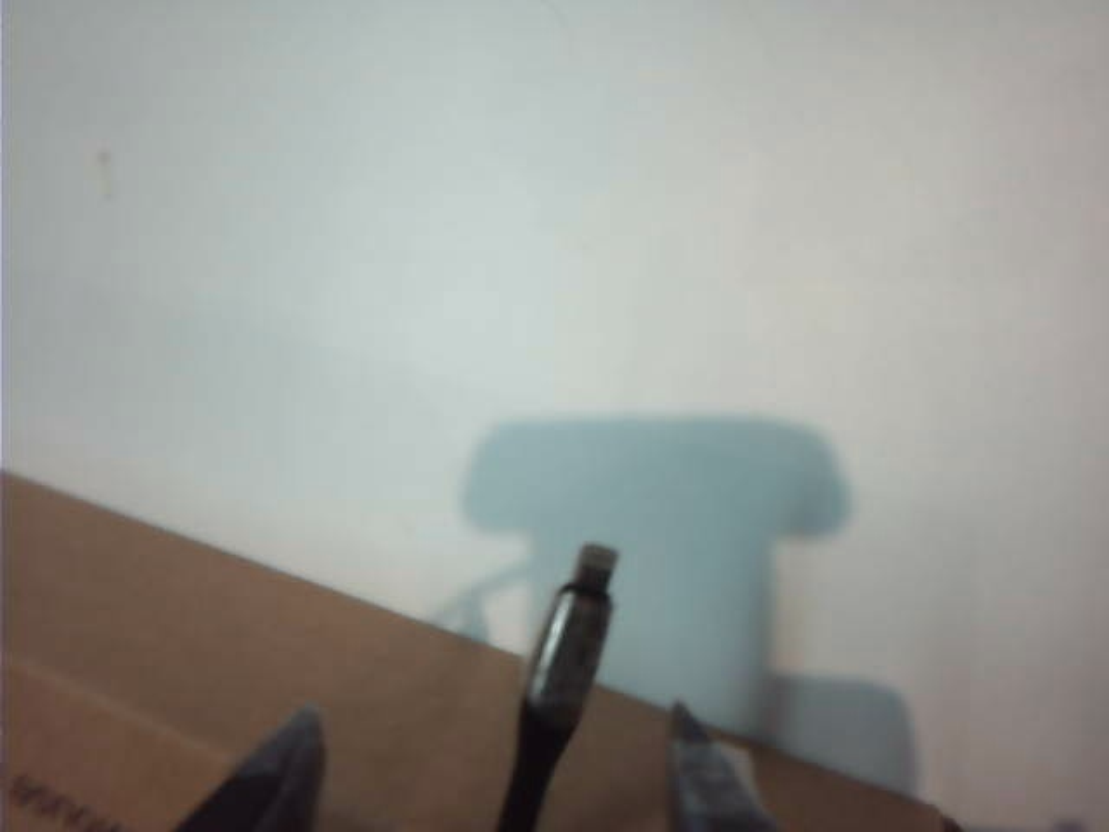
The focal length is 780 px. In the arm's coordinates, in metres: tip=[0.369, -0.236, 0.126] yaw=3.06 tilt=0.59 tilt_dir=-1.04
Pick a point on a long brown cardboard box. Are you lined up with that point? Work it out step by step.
Long brown cardboard box: pixel (160, 649)
Spot straight below the gripper: (576, 659)
Offset right in the picture ≈ -0.092 m
Offset up in the picture ≈ -0.013 m
Picture right, in the arm's axes = (cos(yaw), sin(yaw)) = (cos(3.06), sin(3.06)) = (-0.997, 0.082)
Picture up, in the arm's axes = (-sin(yaw), cos(yaw)) = (-0.082, -0.997)
Move = offset right × picture right + offset up × picture up = -0.092 × (-0.997, 0.082) + (-0.013) × (-0.082, -0.997) = (0.093, 0.005) m
New position = tip + move = (0.369, -0.236) + (0.093, 0.005) = (0.462, -0.231) m
Distance to move = √(0.093² + 0.005²) = 0.093 m
Lined up (within 0.02 m)? 0.093 ≥ 0.02, so no
